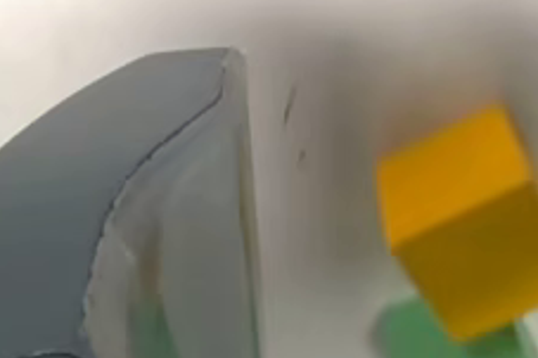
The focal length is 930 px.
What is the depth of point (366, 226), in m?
0.28
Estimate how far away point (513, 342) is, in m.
0.26
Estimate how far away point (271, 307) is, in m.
0.30
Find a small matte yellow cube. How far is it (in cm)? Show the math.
Position in the image: (468, 214)
Opposite edges: (426, 137), (515, 316)
Size in the image = √((515 - 426)² + (316 - 137)²) = 200 px
Actual size ≈ 5.4 cm
Depth = focal length · actual size / size in the image = 930 · 5.4 / 200 = 25.1 cm
